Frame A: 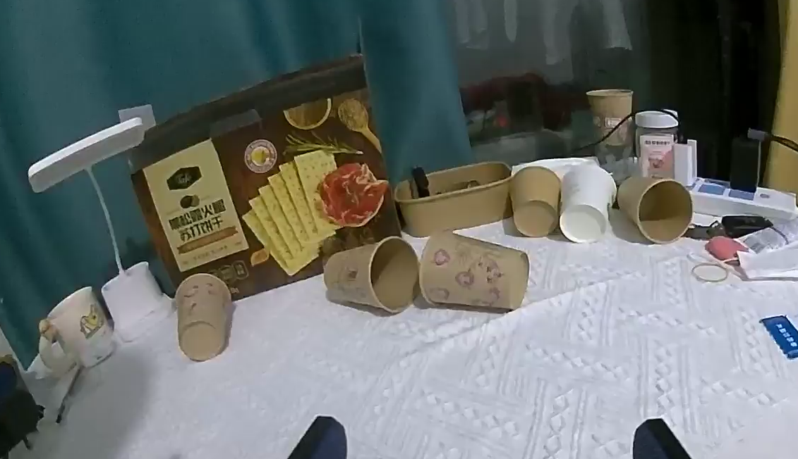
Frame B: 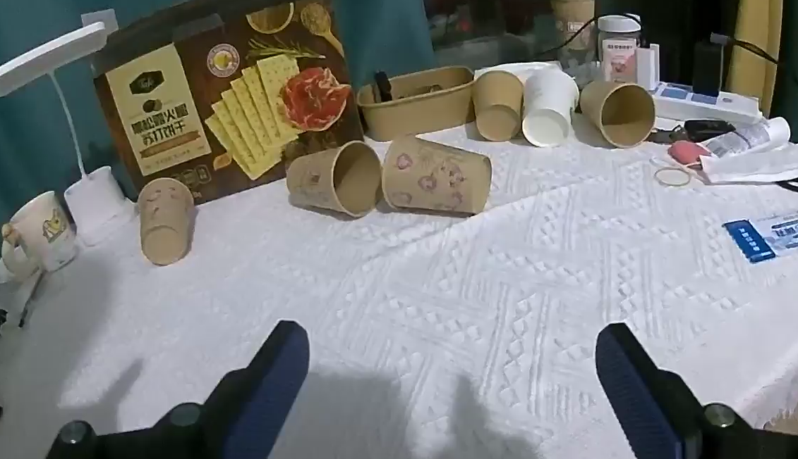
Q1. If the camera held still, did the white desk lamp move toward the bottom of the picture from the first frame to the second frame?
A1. no

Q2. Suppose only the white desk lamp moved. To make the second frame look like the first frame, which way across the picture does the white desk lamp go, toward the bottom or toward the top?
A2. toward the bottom

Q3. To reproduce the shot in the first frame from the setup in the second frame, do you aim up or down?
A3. up

